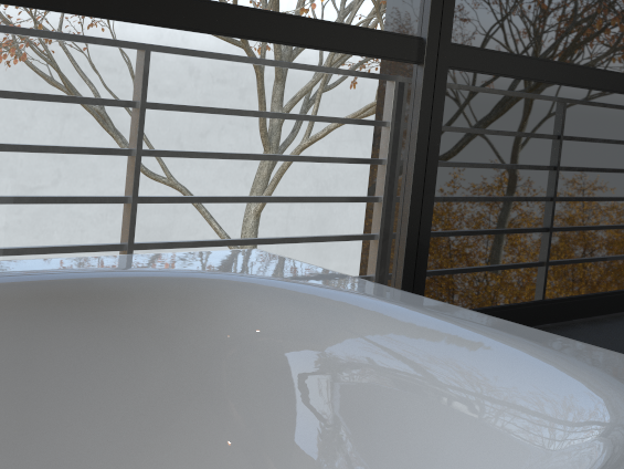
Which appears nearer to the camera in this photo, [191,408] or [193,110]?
[191,408]

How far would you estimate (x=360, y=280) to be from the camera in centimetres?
192

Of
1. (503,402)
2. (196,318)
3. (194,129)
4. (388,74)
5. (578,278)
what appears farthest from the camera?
(388,74)

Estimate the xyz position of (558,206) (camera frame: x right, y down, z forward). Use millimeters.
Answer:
(756, -85, 2965)

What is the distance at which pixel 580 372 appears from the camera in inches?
54.8

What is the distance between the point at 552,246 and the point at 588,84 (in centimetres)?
51

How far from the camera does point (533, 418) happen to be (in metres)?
1.37

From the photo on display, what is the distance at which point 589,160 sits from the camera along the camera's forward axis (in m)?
2.87

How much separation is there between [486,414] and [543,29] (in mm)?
1835

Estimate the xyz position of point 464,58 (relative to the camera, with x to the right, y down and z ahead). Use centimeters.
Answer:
(51, -59, 322)

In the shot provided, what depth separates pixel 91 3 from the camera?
2468 millimetres

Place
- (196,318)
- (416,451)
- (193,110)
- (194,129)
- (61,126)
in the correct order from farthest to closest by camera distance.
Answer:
(193,110)
(194,129)
(61,126)
(196,318)
(416,451)

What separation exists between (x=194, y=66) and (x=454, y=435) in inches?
126

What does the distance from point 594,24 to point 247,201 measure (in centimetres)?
397

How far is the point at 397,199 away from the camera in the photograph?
24.3ft

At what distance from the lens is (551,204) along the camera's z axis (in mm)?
2982

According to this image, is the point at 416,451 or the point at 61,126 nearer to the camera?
the point at 416,451

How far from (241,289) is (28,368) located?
0.39 metres

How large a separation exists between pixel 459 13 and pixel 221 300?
5.88 feet

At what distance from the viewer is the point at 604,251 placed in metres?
2.85

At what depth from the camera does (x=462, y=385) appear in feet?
4.96

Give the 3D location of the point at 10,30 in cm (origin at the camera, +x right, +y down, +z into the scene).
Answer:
(-165, -112, 543)

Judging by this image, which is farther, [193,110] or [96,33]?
[193,110]
